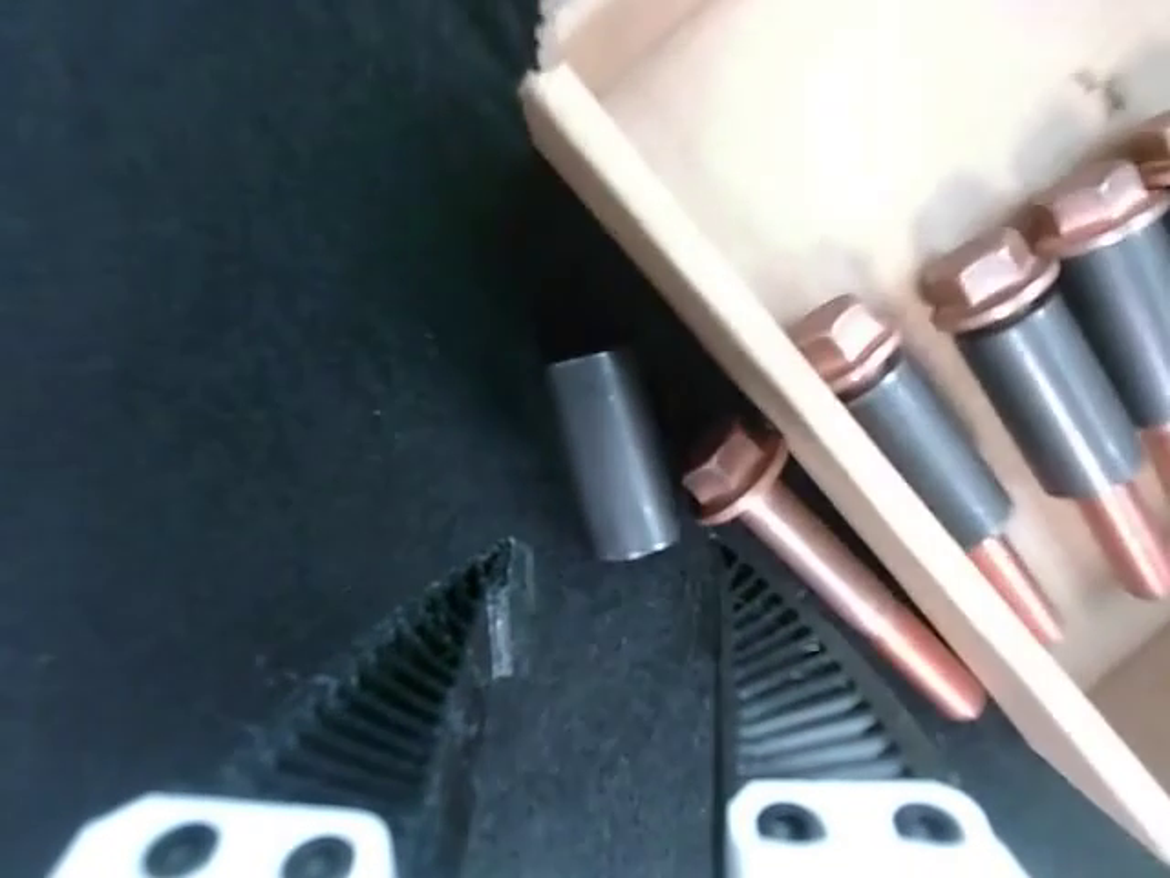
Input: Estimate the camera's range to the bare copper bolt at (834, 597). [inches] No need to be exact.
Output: 6 inches
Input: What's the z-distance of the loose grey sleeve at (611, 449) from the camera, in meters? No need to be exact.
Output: 0.14 meters
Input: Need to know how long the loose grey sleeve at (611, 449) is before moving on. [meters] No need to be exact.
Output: 0.04 meters
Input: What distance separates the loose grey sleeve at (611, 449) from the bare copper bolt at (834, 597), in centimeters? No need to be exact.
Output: 5 centimeters
